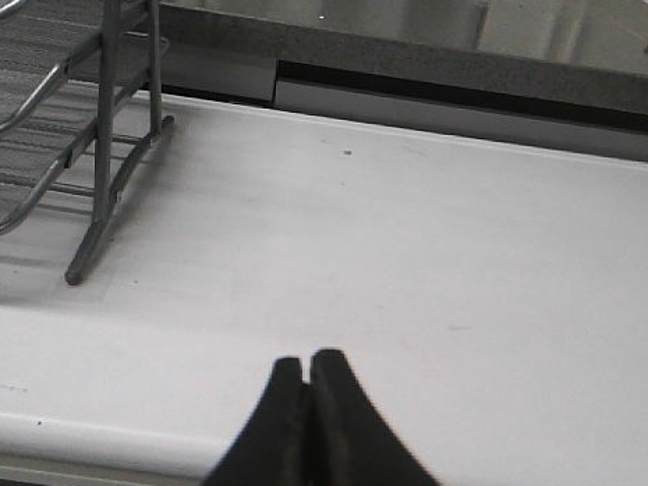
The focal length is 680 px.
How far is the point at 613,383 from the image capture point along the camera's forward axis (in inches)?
16.72

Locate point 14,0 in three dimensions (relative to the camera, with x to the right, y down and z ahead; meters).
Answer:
(-0.155, -0.122, 0.338)

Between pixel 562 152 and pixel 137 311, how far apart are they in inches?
20.68

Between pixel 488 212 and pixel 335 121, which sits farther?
pixel 335 121

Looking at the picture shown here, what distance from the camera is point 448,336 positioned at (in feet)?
1.44

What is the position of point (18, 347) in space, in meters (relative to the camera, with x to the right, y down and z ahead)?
(-0.164, 0.056, 0.368)

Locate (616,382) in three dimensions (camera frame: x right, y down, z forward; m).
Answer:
(0.176, 0.084, 0.426)

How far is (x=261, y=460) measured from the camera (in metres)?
0.08

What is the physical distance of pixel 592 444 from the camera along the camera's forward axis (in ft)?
1.24

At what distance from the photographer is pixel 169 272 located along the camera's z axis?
45.0cm

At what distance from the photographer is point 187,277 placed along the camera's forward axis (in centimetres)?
44.8

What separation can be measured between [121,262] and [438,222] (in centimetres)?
26.1

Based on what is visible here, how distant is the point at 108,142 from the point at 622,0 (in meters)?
1.06

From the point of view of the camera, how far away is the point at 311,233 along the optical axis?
525 millimetres

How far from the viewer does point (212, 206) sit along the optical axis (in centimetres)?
53.5

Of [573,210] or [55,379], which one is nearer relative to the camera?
[55,379]

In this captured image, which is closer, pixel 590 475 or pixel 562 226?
pixel 590 475

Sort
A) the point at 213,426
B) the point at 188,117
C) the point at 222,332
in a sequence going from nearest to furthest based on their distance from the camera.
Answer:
the point at 213,426 → the point at 222,332 → the point at 188,117

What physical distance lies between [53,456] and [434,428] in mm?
191

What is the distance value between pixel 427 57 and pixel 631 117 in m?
0.24

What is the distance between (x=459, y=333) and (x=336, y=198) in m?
0.18

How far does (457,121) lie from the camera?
0.74 metres

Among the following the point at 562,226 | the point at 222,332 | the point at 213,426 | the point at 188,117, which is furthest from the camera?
the point at 188,117
